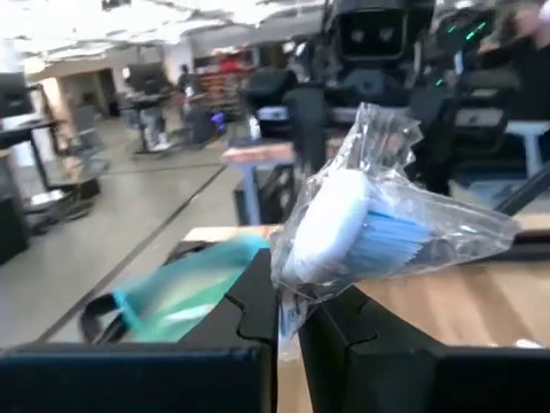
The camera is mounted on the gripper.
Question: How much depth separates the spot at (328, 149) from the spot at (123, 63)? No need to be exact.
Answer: 4.9 meters

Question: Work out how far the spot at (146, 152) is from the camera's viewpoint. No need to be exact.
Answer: 5.9 meters

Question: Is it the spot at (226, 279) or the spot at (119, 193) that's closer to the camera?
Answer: the spot at (226, 279)

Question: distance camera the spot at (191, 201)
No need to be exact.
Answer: 3.9 meters

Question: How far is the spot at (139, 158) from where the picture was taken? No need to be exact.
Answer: 6.0 meters

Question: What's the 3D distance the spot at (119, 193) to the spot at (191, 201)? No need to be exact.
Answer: 1.3 meters

